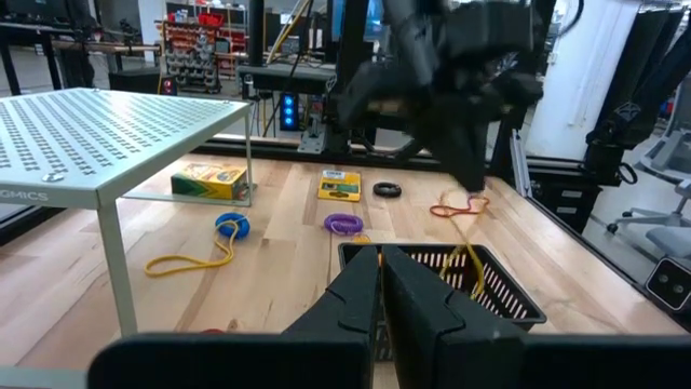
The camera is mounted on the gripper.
The basket seen at (507, 291) appears at a camera distance of 31.6 centimeters.
The camera is separated from the surface at (27, 233) by 40.8 centimeters.
The estimated distance from the surface at (628, 219) to the basket seen at (507, 291) is 332.2 centimeters.
Taking depth into account, the surface at (407, 195) and the surface at (434, 54) are 37.4 centimeters apart.
